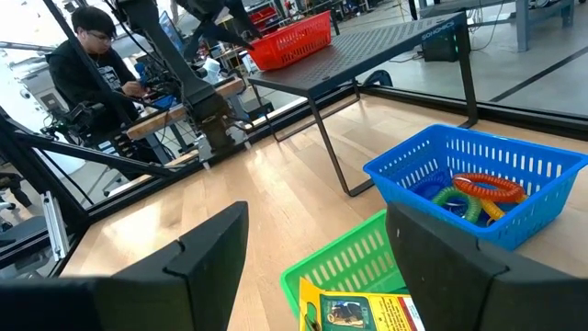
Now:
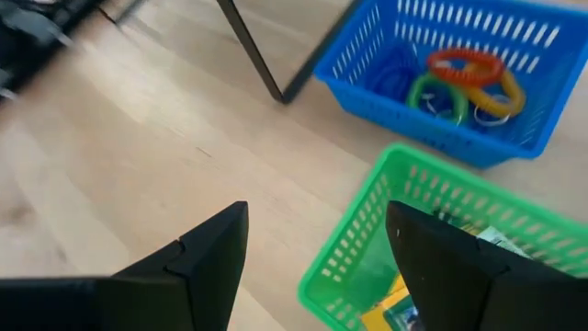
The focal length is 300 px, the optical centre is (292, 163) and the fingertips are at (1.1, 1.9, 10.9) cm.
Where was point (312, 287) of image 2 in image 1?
[291, 277]
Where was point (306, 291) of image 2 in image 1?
[285, 276]
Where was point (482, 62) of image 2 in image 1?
[503, 186]
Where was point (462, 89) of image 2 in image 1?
[478, 200]
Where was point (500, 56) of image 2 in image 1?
[526, 187]
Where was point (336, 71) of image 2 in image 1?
[382, 172]
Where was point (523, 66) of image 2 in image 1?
[538, 193]
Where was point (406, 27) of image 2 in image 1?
[454, 160]
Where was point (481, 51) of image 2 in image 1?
[509, 181]
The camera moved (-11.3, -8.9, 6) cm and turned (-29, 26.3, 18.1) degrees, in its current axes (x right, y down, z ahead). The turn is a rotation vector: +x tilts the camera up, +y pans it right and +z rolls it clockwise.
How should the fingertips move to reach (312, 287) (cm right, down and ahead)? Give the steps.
In image 1: (291, 277)
Lens distortion: small
Corrected for the turn = (291, 277) rotated by (29, -26.3, -18.1) degrees = (160, 140)
Parallax in x = 160 - 312 = -152 px
Pixels from centre = 160 - 292 = -132 px
Depth = (focal length * move right - pixels from centre * move ahead) / parallax = (300 * (-11.3) - (-132) * 6) / (-152) = (-3390 - (-792)) / (-152) = -2598 / (-152) = 17.1 cm
Right of the camera = (x - centre x) * depth / focal length = (312 - 292) * 17.1 / 300 = 1.1 cm
Down from the camera = (y - centre y) * depth / focal length = (287 - 163) * 17.1 / 300 = 7.1 cm
Offset = (right, down, depth) - fingertips = (1.1, 7.1, 17.1) - (1.1, 1.9, 10.9) = (0.0, 5.2, 6.2) cm
Would closing now pinch that exact spot? no
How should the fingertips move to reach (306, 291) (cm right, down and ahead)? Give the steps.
In image 1: (285, 276)
Lens distortion: small
Corrected for the turn = (285, 276) rotated by (29, -26.3, -18.1) degrees = (154, 142)
Parallax in x = 154 - 306 = -152 px
Pixels from centre = 154 - 292 = -138 px
Depth = (focal length * move right - pixels from centre * move ahead) / parallax = (300 * (-11.3) - (-138) * 6) / (-152) = (-3390 - (-828)) / (-152) = -2562 / (-152) = 16.9 cm
Right of the camera = (x - centre x) * depth / focal length = (306 - 292) * 16.9 / 300 = 0.8 cm
Down from the camera = (y - centre y) * depth / focal length = (291 - 163) * 16.9 / 300 = 7.2 cm
Offset = (right, down, depth) - fingertips = (0.8, 7.2, 16.9) - (1.1, 1.9, 10.9) = (-0.3, 5.3, 6.0) cm
Would closing now pinch that exact spot? no
